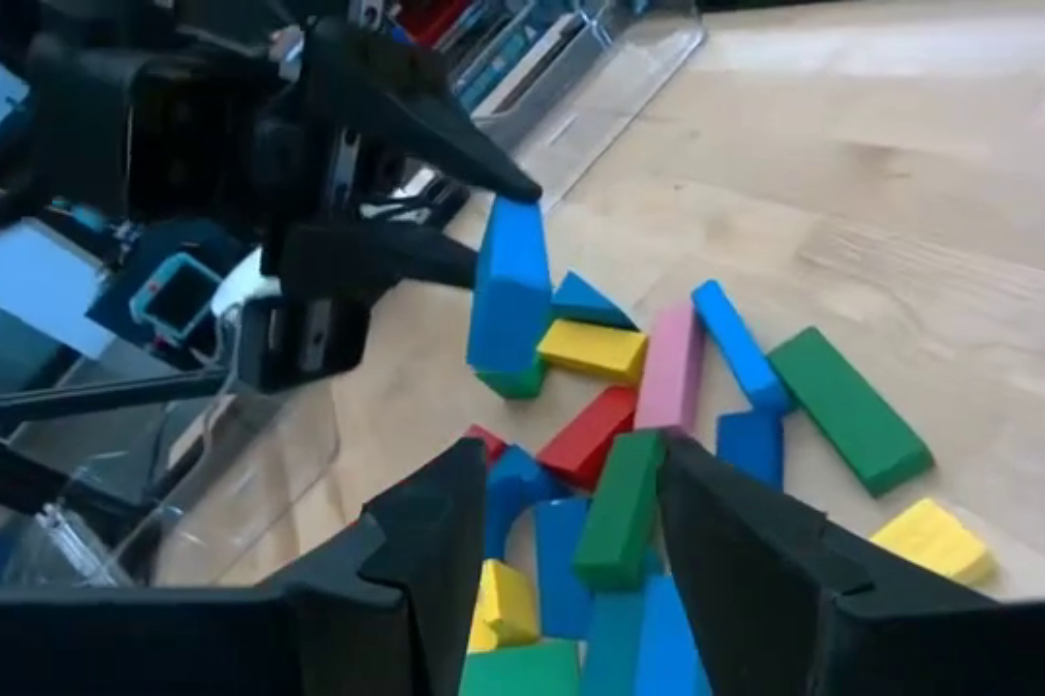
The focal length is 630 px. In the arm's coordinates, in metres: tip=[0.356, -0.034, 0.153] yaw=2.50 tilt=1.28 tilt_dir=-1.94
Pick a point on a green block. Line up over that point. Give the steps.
Green block: at (862, 426)
Where the gripper would land: (905, 692)
Error right in the image ≈ 0.025 m (measured parallel to the ground, though from here the point appears left of the landing spot)
Error up in the image ≈ 0.082 m
Image right, in the arm's axes = (cos(yaw), sin(yaw)) = (cos(2.50), sin(2.50)) = (-0.801, 0.598)
Image up, in the arm's axes = (-sin(yaw), cos(yaw)) = (-0.598, -0.801)
Move = error right × image right + error up × image up = 0.025 × (-0.801, 0.598) + 0.082 × (-0.598, -0.801) = (-0.069, -0.051) m
Goal = tip + move = (0.356, -0.034) + (-0.069, -0.051) = (0.287, -0.085) m
Length of the move = √((-0.069)² + (-0.051)²) = 0.086 m
Lined up to begin with (within 0.02 m)? 0.086 ≥ 0.02, so no
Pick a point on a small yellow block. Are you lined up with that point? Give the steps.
Small yellow block: at (927, 538)
Where the gripper would land: (905, 692)
Error right in the image ≈ 0.027 m
Error up in the image ≈ 0.036 m
Image right, in the arm's axes = (cos(yaw), sin(yaw)) = (cos(2.50), sin(2.50)) = (-0.801, 0.598)
Image up, in the arm's axes = (-sin(yaw), cos(yaw)) = (-0.598, -0.801)
Move = error right × image right + error up × image up = 0.027 × (-0.801, 0.598) + 0.036 × (-0.598, -0.801) = (-0.043, -0.013) m
Goal = tip + move = (0.356, -0.034) + (-0.043, -0.013) = (0.313, -0.047) m
Length of the move = √((-0.043)² + (-0.013)²) = 0.045 m
Lined up (within 0.02 m)? 0.045 ≥ 0.02, so no
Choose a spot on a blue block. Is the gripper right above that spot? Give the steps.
Blue block: at (759, 383)
Where the gripper would land: (905, 692)
Error right in the image ≈ -0.001 m
Error up in the image ≈ 0.112 m
Image right, in the arm's axes = (cos(yaw), sin(yaw)) = (cos(2.50), sin(2.50)) = (-0.801, 0.598)
Image up, in the arm's axes = (-sin(yaw), cos(yaw)) = (-0.598, -0.801)
Move = error right × image right + error up × image up = -0.001 × (-0.801, 0.598) + 0.112 × (-0.598, -0.801) = (-0.066, -0.090) m
Goal = tip + move = (0.356, -0.034) + (-0.066, -0.090) = (0.290, -0.124) m
Length of the move = √((-0.066)² + (-0.090)²) = 0.112 m
Lined up (within 0.02 m)? 0.112 ≥ 0.02, so no
